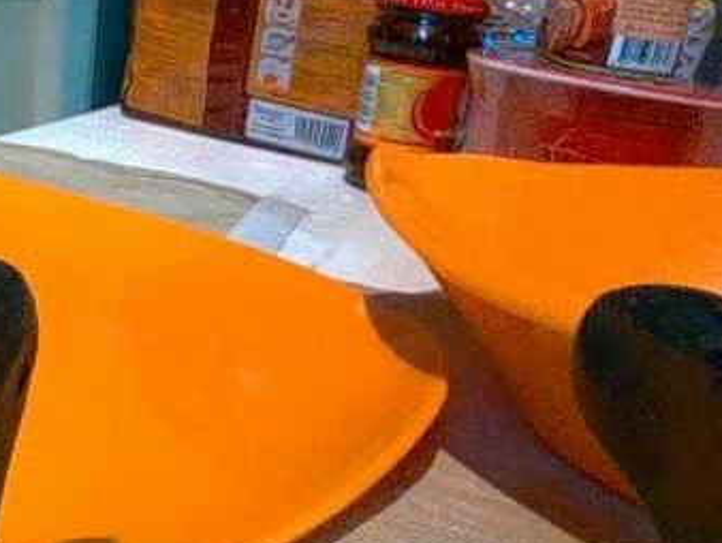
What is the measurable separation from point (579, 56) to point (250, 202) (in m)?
0.162

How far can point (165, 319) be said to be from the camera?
250mm

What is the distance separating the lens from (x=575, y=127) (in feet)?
1.160

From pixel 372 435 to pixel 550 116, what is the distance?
0.207 meters

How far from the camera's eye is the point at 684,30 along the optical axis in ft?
1.303

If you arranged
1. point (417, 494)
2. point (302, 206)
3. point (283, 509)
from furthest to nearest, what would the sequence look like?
point (302, 206), point (417, 494), point (283, 509)

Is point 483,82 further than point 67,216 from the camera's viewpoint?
Yes

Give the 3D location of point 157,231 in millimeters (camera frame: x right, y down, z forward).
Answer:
(-72, -14, 297)

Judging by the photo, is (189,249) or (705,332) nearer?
(705,332)

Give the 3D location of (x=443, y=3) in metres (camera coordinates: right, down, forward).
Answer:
(0.040, -0.134, 0.439)

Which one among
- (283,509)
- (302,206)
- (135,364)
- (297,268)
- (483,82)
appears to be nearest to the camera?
(283,509)

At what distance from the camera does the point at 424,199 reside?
251 millimetres

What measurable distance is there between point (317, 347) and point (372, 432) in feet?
0.164

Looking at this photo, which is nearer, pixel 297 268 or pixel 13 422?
pixel 13 422

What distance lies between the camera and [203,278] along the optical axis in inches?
10.70

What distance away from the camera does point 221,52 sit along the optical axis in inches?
20.44

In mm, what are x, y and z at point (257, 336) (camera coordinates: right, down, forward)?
(-30, 18, 242)

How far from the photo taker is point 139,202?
37.8 cm

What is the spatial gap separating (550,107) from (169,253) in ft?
0.545

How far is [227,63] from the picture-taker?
1.706ft

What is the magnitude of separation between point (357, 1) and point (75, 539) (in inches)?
15.54

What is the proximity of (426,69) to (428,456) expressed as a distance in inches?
11.02

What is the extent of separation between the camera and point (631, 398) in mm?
97
